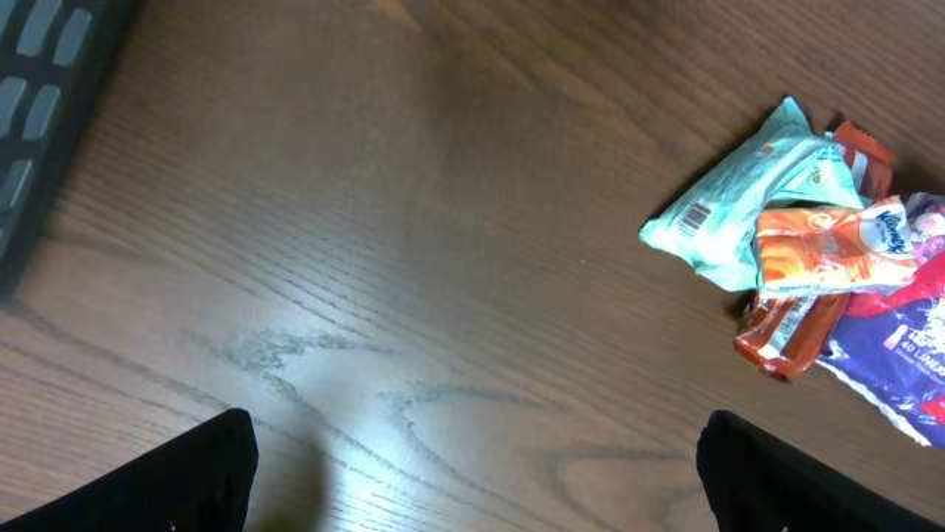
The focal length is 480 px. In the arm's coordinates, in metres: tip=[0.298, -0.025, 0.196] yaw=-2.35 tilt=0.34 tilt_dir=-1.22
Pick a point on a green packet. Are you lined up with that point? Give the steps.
Green packet: at (786, 169)
Spot straight below the gripper: (424, 272)
Offset right in the image ≈ 0.198 m
Offset up in the image ≈ 0.064 m
Image right, in the arm's axes = (cos(yaw), sin(yaw)) = (cos(-2.35), sin(-2.35)) = (-0.703, -0.711)
Image up, in the arm's axes = (-sin(yaw), cos(yaw)) = (0.711, -0.703)
Move = offset right × image right + offset up × image up = 0.198 × (-0.703, -0.711) + 0.064 × (0.711, -0.703) = (-0.094, -0.186) m
Target = tip + move = (0.298, -0.025) + (-0.094, -0.186) = (0.204, -0.211) m
Length of the move = √((-0.094)² + (-0.186)²) = 0.208 m
Lined up (within 0.02 m)? 0.208 ≥ 0.02, so no
